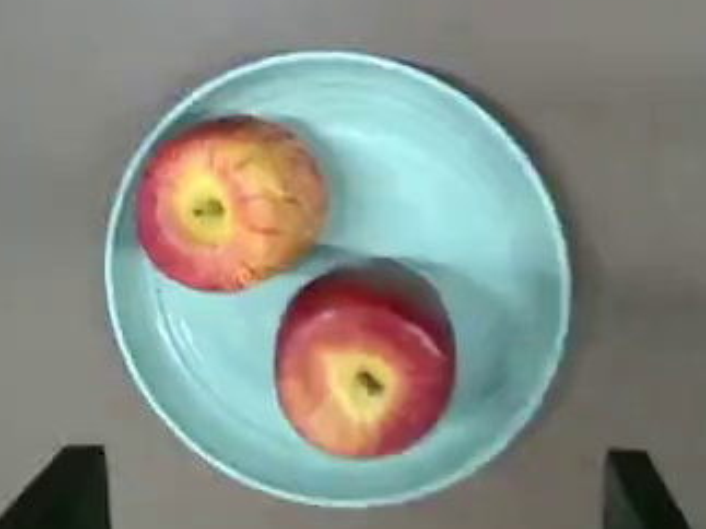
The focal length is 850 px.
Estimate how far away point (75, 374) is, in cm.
41.0
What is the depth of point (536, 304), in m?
0.362
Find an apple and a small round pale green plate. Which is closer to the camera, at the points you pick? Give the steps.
Apple: pixel (234, 197), depth ≈ 32.4 cm
Small round pale green plate: pixel (433, 186), depth ≈ 36.5 cm
Depths: 32.4 < 36.5
Closer: apple
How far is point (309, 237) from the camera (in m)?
0.343
